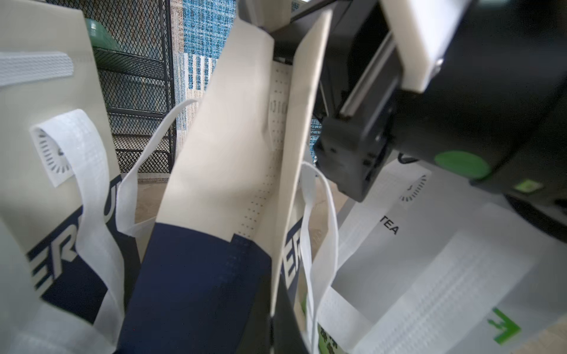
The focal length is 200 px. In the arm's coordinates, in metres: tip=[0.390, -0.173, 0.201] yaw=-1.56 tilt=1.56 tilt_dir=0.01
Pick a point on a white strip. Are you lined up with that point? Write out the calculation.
White strip: at (54, 64)
Going straight down, the gripper lands at: (274, 284)
Offset right in the image ~ -0.109 m
Offset up in the image ~ 0.034 m
Image right, in the arm's axes = (cos(yaw), sin(yaw)) = (cos(-1.56), sin(-1.56)) = (0.011, -1.000)
Image up, in the arm's axes = (-sin(yaw), cos(yaw)) = (1.000, 0.011)
Move = offset right * image right + offset up * image up = -0.109 * (0.011, -1.000) + 0.034 * (1.000, 0.011) = (0.033, 0.109) m
New position = tip + move = (0.390, -0.173) + (0.033, 0.109) = (0.423, -0.064) m
Length of the move = sqrt(0.033**2 + 0.109**2) = 0.114 m
Lined up (within 0.02 m)? 0.114 >= 0.02, so no
